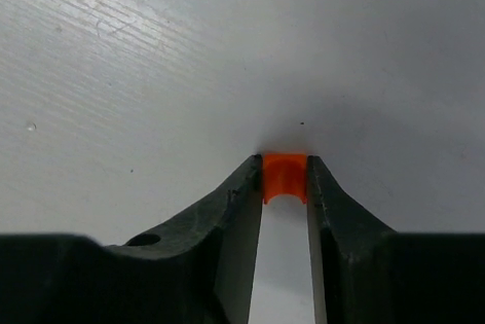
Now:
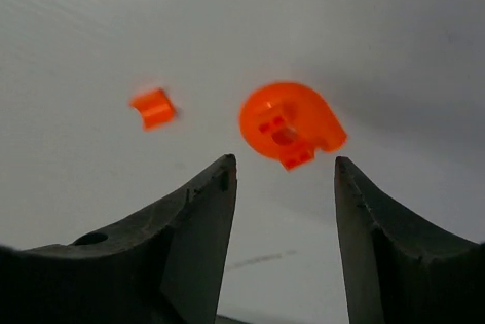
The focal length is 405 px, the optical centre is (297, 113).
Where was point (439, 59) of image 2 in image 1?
out of view
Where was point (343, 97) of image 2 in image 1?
out of view
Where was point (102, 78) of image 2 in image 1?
out of view
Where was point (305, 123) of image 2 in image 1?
out of view
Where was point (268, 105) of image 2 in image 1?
out of view
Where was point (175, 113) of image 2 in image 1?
out of view
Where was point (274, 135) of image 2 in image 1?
out of view
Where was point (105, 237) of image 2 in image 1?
on the gripper
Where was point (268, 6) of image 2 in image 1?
out of view
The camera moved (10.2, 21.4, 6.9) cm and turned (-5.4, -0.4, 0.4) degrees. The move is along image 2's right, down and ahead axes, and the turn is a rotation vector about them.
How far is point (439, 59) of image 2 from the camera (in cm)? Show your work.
Match in image 1: out of view, so can't triangulate
Depth by eye ~ 19.4 cm
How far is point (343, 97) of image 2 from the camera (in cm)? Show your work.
Match in image 1: out of view, so can't triangulate
Depth by eye ~ 20.4 cm
